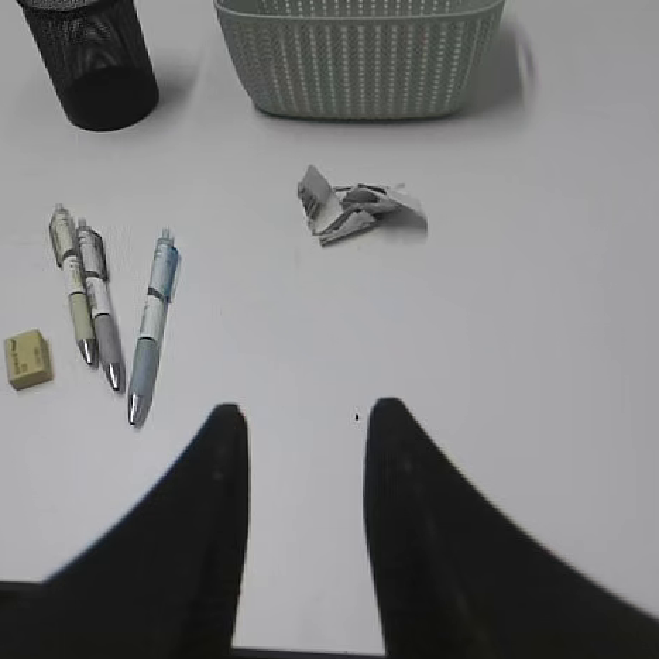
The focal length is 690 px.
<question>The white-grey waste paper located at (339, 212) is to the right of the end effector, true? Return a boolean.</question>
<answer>true</answer>
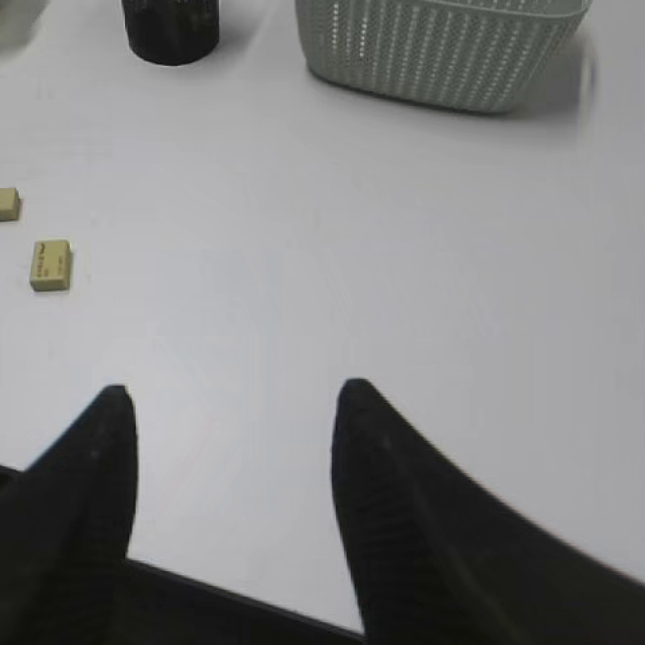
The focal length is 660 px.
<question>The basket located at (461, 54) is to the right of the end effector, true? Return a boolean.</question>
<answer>true</answer>
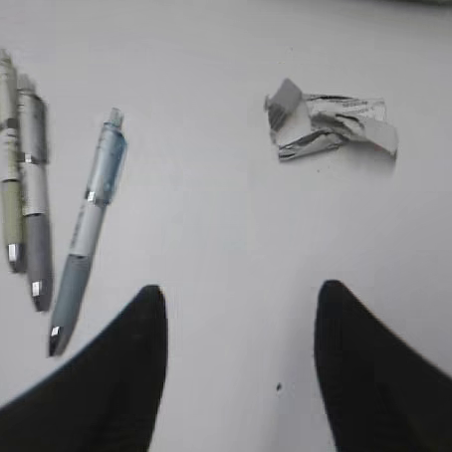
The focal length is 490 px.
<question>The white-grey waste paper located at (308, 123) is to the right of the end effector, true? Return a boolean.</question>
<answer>true</answer>
